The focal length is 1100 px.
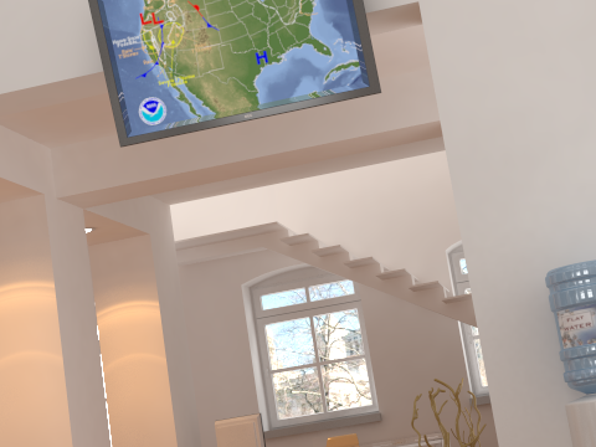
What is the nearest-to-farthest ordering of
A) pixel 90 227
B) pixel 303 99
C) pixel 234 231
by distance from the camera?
pixel 303 99 → pixel 90 227 → pixel 234 231

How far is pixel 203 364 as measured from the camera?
12216mm

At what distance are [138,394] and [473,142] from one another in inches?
228

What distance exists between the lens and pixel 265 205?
40.4ft

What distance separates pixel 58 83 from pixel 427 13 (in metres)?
2.03

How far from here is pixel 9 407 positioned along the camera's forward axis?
8.18 m

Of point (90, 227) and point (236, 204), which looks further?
point (236, 204)

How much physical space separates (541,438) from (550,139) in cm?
144

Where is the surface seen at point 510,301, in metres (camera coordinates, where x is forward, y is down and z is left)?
(5.26, 0.37, -1.02)

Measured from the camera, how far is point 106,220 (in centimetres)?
962

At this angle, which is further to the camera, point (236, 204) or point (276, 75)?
point (236, 204)

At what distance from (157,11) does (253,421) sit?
5265mm

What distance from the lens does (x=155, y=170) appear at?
8.41 metres

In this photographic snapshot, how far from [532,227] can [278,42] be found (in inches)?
61.7

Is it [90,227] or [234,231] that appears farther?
[234,231]

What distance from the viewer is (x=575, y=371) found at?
477 cm

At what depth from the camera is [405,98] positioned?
8.05 metres

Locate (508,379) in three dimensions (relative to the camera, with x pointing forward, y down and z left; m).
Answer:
(5.21, 0.74, -1.00)

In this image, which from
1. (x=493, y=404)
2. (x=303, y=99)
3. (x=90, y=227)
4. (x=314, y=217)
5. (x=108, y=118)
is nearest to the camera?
(x=493, y=404)

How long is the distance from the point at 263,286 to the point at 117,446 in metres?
2.94

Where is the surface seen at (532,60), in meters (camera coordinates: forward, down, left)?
(5.40, -0.81, -1.16)

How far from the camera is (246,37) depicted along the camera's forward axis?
18.3ft

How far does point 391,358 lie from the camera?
38.5 feet
